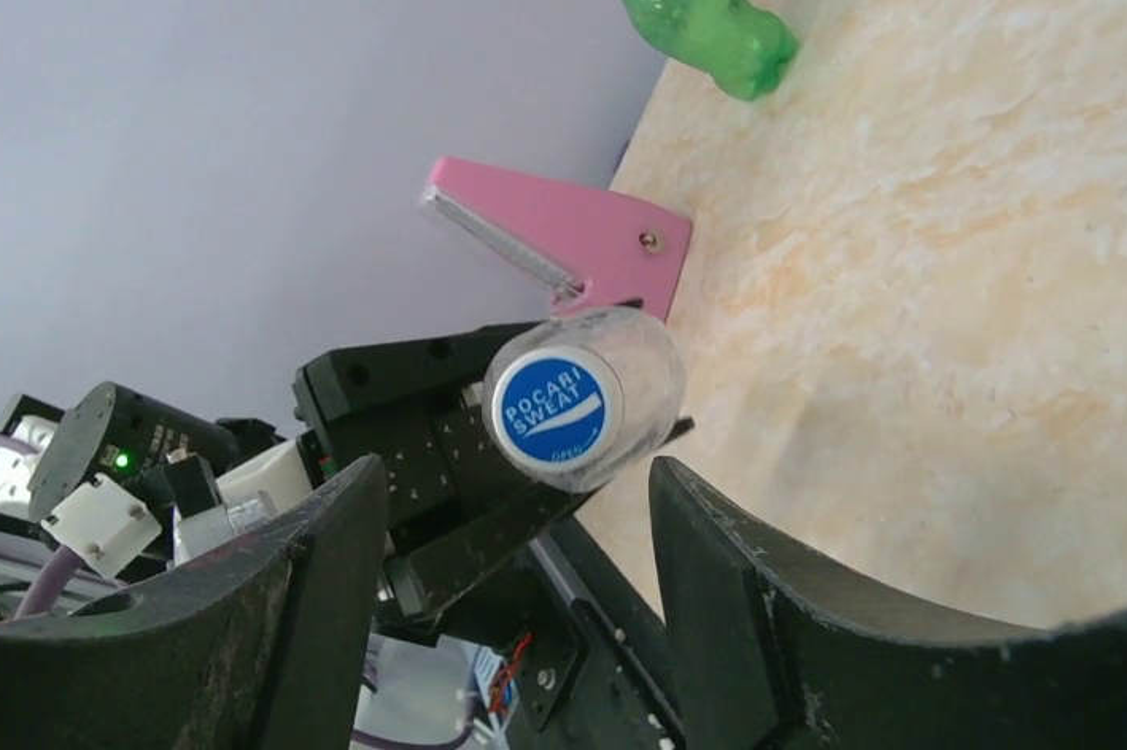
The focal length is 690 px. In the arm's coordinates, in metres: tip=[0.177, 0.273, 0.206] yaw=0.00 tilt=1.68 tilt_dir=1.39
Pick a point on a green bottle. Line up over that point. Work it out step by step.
Green bottle: pixel (698, 23)
Spot straight below the gripper: (1064, 694)
Gap right in the image: about 0.068 m (as if seen from straight overhead; perspective puts the point's pixel left of the landing spot)
Gap up in the image: about 0.418 m
Image right, in the arm's axes = (cos(yaw), sin(yaw)) = (cos(0.00), sin(0.00)) = (1.000, 0.000)
Image up, in the arm's axes = (-sin(yaw), cos(yaw)) = (0.000, 1.000)
Move = gap right * image right + gap up * image up = 0.068 * (1.000, 0.000) + 0.418 * (0.000, 1.000) = (0.068, 0.418) m
Goal = tip + move = (0.177, 0.273) + (0.068, 0.418) = (0.245, 0.691) m
Distance to move = sqrt(0.068^2 + 0.418^2) = 0.423 m
Lined up already (within 0.02 m)? 0.423 >= 0.02, so no
